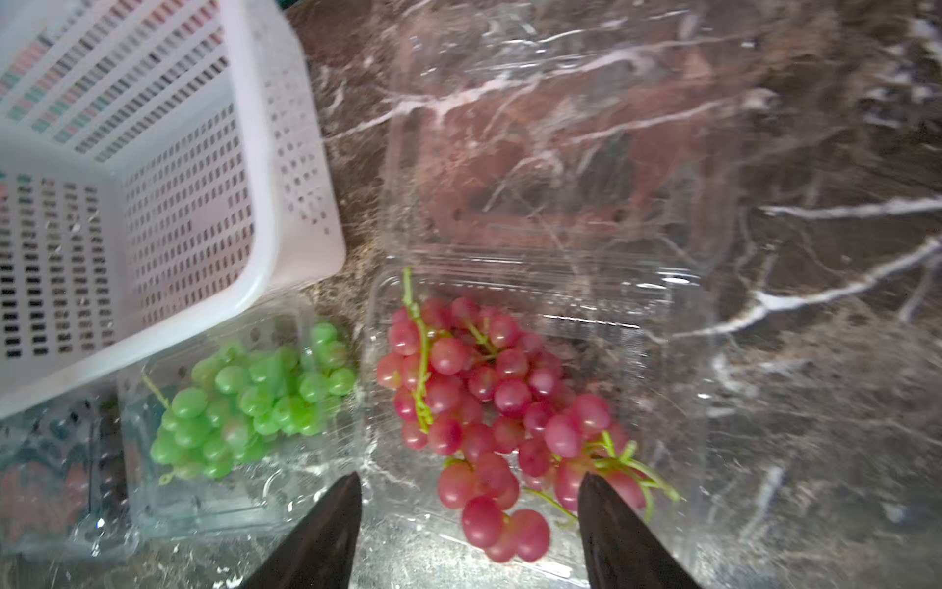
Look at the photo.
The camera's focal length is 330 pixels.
would 6.4 centimeters of forward travel leave the gripper short of the red-grape container near 561,197
[A] Yes
[B] No
-> [A] Yes
Tell me which way, left or right, the TCP should go for the white basket near 168,207.
[A] right
[B] left
-> [B] left
So is the red-grape container near 561,197 left of the fingers, or right of them?
[A] right
[B] left
-> [A] right
In the gripper's camera frame: up or down to point at the red-grape container near 561,197?
[A] up
[B] down
-> [A] up
What's the approach distance from the fingertips to the white basket near 168,207?
[A] 27 centimeters
[B] 57 centimeters
-> [A] 27 centimeters
